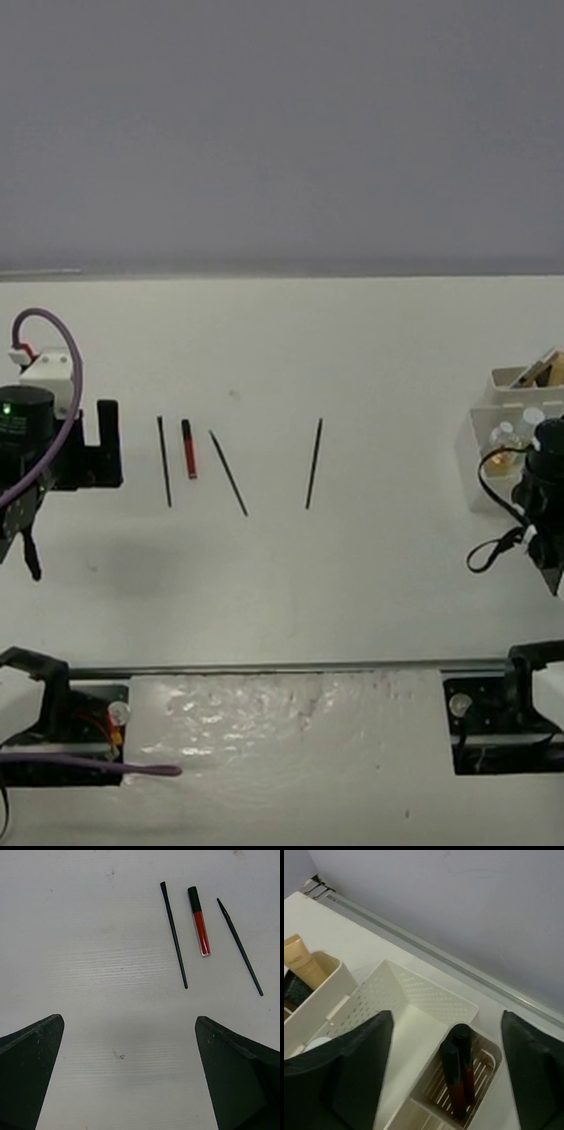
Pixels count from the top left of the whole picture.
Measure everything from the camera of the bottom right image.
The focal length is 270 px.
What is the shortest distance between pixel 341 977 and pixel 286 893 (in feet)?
1.365

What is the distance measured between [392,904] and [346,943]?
0.106 m

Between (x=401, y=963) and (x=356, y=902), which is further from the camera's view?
(x=356, y=902)

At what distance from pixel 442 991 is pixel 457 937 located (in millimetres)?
174

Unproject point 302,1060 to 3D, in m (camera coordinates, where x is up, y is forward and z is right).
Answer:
(-0.021, 0.085, -0.037)

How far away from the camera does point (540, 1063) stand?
0.279 ft

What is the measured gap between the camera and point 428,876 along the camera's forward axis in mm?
361

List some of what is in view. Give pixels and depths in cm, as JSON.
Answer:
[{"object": "metal rail", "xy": [461, 964], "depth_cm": 41.8}, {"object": "white tray", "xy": [411, 1001], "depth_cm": 35.8}, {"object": "beige tube", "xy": [299, 961], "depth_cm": 24.7}]

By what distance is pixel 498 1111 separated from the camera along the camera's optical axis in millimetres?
288

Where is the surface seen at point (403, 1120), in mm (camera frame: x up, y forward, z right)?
(-92, 191, -14)

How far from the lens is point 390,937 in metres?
0.469

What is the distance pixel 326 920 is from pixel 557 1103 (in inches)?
19.29

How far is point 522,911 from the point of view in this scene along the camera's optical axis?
298 millimetres

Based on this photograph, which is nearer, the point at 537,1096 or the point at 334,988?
the point at 537,1096

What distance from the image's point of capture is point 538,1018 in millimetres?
349

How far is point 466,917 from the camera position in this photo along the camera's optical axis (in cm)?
37.0

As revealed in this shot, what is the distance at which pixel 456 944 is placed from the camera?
0.432m

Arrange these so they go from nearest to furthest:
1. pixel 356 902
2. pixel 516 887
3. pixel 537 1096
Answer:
pixel 537 1096 < pixel 516 887 < pixel 356 902
